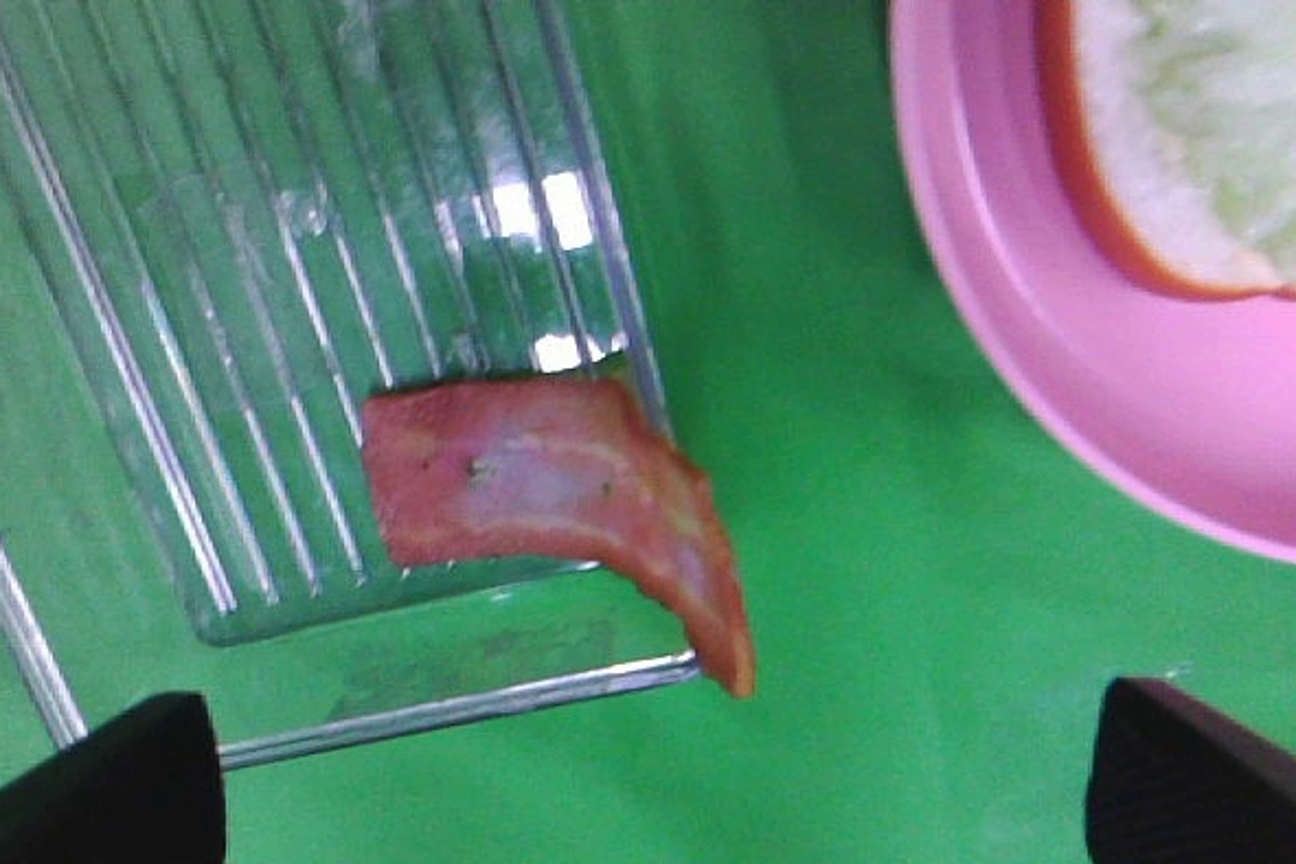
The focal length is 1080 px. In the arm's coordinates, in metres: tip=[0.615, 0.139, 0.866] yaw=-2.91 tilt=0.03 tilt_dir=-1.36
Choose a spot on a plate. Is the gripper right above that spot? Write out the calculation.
Plate: at (1218, 411)
Going straight down, the gripper lands at: (648, 498)
Offset right in the image ~ 0.119 m
Offset up in the image ~ 0.011 m
Image right, in the arm's axes = (cos(yaw), sin(yaw)) = (cos(-2.91), sin(-2.91)) = (-0.973, -0.230)
Image up, in the arm's axes = (-sin(yaw), cos(yaw)) = (0.230, -0.973)
Move = offset right * image right + offset up * image up = 0.119 * (-0.973, -0.230) + 0.011 * (0.230, -0.973) = (-0.113, -0.038) m
Target = tip + move = (0.615, 0.139) + (-0.113, -0.038) = (0.502, 0.101) m
Distance to move = sqrt((-0.113)**2 + (-0.038)**2) = 0.119 m
Lined up (within 0.02 m)? 0.119 >= 0.02, so no
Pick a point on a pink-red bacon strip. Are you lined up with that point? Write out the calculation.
Pink-red bacon strip: at (540, 465)
Going straight down, the gripper lands at: (648, 498)
Offset right in the image ~ -0.023 m
Offset up in the image ~ -0.007 m, ignoring height (the point only appears above the landing spot because of the viewpoint)
Image right, in the arm's axes = (cos(yaw), sin(yaw)) = (cos(-2.91), sin(-2.91)) = (-0.973, -0.230)
Image up, in the arm's axes = (-sin(yaw), cos(yaw)) = (0.230, -0.973)
Move = offset right * image right + offset up * image up = -0.023 * (-0.973, -0.230) + (-0.007) * (0.230, -0.973) = (0.021, 0.012) m
Target = tip + move = (0.615, 0.139) + (0.021, 0.012) = (0.636, 0.151) m
Distance to move = sqrt(0.021**2 + 0.012**2) = 0.024 m
Lined up (within 0.02 m)? 0.024 >= 0.02, so no
